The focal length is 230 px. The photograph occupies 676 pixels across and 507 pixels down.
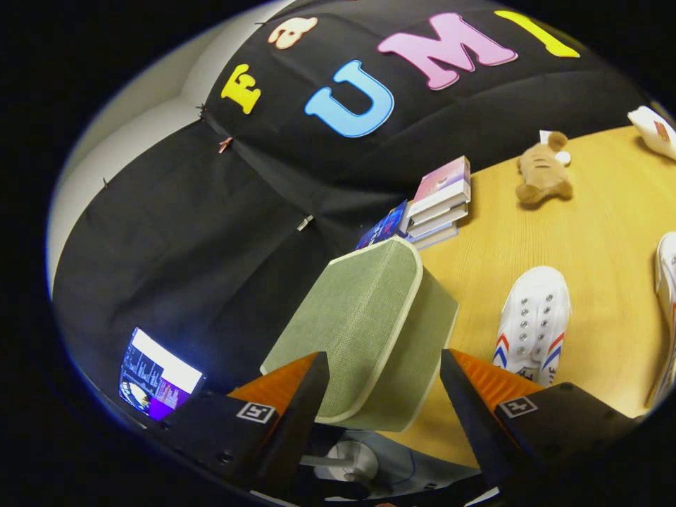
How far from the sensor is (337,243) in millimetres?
1182

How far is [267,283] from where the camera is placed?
1000 mm

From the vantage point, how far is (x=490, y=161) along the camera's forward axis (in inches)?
22.71

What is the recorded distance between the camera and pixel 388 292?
10.41 inches

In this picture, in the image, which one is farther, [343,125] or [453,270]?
[343,125]

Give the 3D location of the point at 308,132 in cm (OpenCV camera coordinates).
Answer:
(-14.8, -56.9, 83.6)

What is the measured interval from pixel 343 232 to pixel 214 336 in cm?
83.3

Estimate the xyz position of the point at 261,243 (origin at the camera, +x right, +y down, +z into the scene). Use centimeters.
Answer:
(-35.8, -5.6, 103.8)

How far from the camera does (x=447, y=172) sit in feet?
1.765

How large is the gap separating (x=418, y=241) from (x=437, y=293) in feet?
0.888

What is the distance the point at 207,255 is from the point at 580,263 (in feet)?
3.849

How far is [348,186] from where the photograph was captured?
0.997m

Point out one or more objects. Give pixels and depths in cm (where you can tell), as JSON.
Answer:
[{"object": "woven green fabric storage box", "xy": [369, 331], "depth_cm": 23.3}, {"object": "wooden desk", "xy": [605, 232]}]

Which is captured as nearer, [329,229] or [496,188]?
[496,188]

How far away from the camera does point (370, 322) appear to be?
0.239m

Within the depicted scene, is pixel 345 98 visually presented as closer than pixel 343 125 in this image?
Yes

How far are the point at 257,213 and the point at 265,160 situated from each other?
0.321m

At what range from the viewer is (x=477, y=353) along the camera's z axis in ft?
0.801
